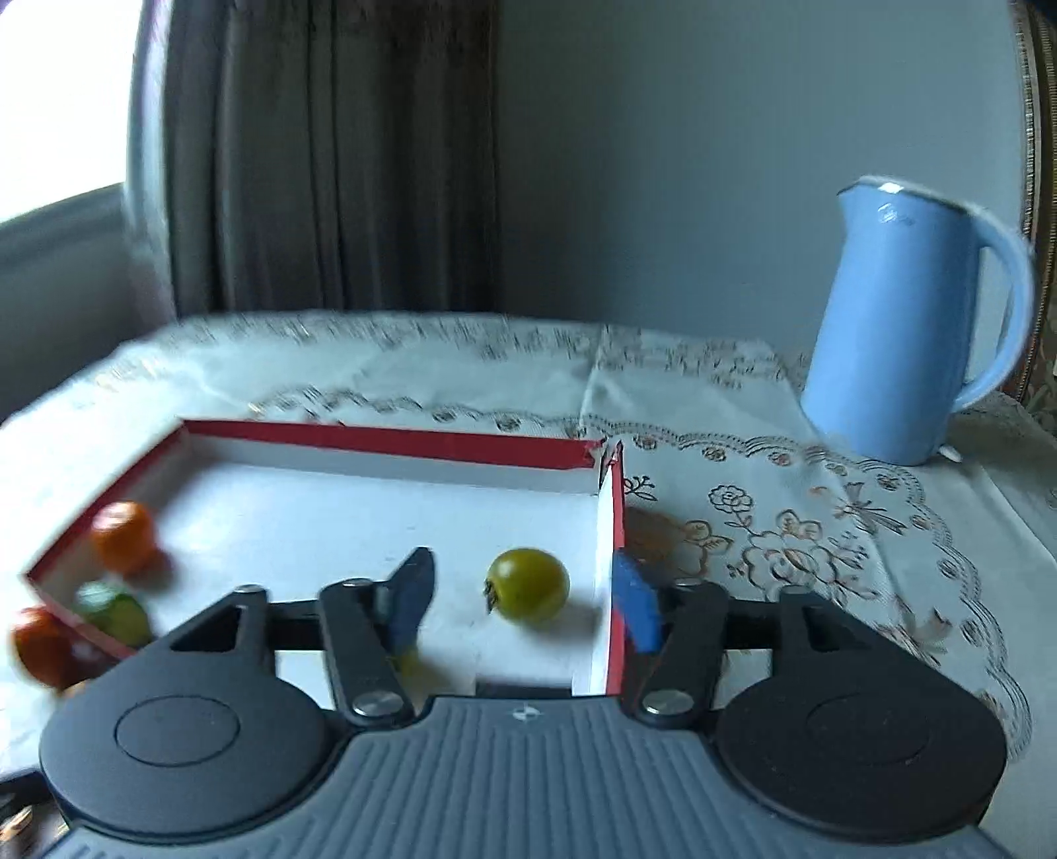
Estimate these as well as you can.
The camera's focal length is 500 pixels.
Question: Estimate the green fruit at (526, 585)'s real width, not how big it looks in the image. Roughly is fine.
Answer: ~4cm.

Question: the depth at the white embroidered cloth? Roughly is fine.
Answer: ~24cm.

